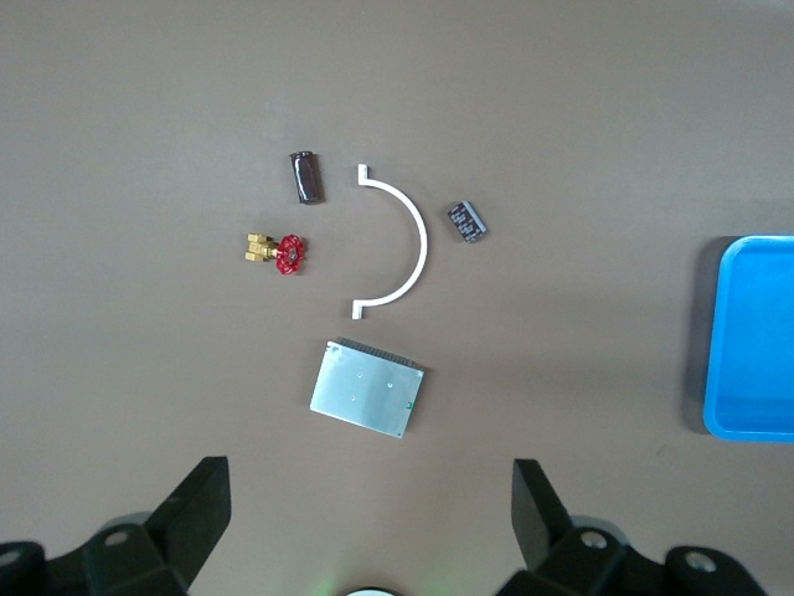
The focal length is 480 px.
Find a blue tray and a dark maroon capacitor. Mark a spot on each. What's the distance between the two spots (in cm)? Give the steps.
Blue tray: at (751, 360), depth: about 62.6 cm
Dark maroon capacitor: at (304, 160), depth: about 60.6 cm
Difference in the image plane: about 63.6 cm
Depth difference = 62.6 - 60.6 = 2.0 cm
Total distance = sqrt(difference in the image plane^2 + depth difference^2) = sqrt(63.6^2 + 2.0^2) = 63.6 cm
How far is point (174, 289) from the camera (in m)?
0.661
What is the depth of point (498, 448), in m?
0.669
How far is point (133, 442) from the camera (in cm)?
70.1
